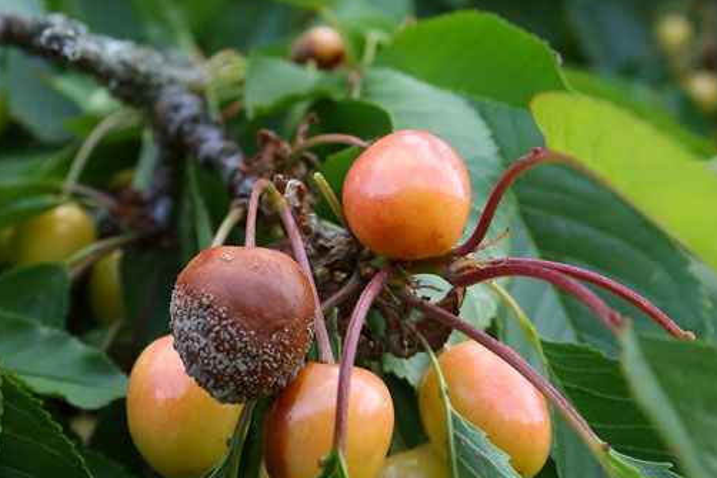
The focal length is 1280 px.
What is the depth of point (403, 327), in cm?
18.5
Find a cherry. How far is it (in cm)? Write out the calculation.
Location: (242, 320)
Endpoints: (236, 247), (244, 401)
Apparent size = √((244 − 236)² + (401 − 247)²) = 154 px
Real size ≈ 2.0 cm
Distance from the camera = focal length × real size ÷ apparent size = 1280 × 2.0 ÷ 154 = 16.6 cm
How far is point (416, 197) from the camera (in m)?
0.173
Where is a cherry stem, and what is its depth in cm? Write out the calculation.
Location: (569, 273)
Endpoints: (449, 273), (694, 336)
Apparent size = √((694 − 449)² + (336 − 273)²) = 253 px
Real size ≈ 3.5 cm
Distance from the camera = focal length × real size ÷ apparent size = 1280 × 3.5 ÷ 253 = 17.7 cm
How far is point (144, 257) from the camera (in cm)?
26.4
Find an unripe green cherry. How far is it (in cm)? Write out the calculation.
Location: (317, 428)
Endpoints: (263, 464), (387, 394)
Apparent size = √((387 − 263)² + (464 − 394)²) = 142 px
Real size ≈ 1.9 cm
Distance from the camera = focal length × real size ÷ apparent size = 1280 × 1.9 ÷ 142 = 17.1 cm
